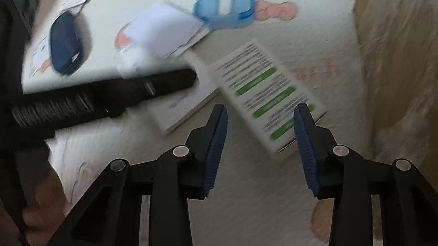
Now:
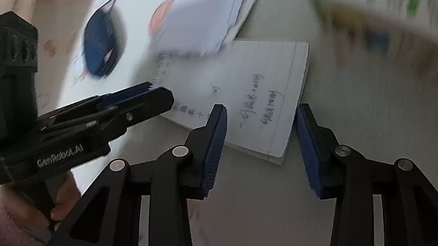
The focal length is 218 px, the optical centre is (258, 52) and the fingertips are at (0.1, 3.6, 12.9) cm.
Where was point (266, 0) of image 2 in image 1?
[214, 37]
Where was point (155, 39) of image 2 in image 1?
[120, 52]
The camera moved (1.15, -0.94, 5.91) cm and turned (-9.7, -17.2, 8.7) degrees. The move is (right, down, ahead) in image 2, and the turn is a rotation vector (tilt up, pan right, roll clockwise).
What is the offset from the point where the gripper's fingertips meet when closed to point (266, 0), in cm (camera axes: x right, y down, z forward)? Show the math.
Match in image 1: (214, 37)
Lens distortion: too large to triangulate
Depth: about 16.6 cm
Right of the camera = (x - centre x) * depth / focal length = (266 - 258) * 16.6 / 218 = 0.6 cm
Down from the camera = (y - centre y) * depth / focal length = (0 - 52) * 16.6 / 218 = -4.0 cm
From the fingertips = (right, down, depth) - fingertips = (0.6, -4.0, 16.6) - (0.1, 3.6, 12.9) = (0.5, -7.6, 3.7) cm
Would closing now pinch that exact spot? no
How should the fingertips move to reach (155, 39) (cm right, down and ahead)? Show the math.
Match in image 1: (120, 52)
Lens distortion: too large to triangulate
Depth: about 20.9 cm
Right of the camera: about -10.7 cm
Down from the camera: about -1.3 cm
From the fingertips = (right, down, depth) - fingertips = (-10.7, -1.3, 20.9) - (0.1, 3.6, 12.9) = (-10.8, -4.9, 8.0) cm
Would closing now pinch that exact spot? no
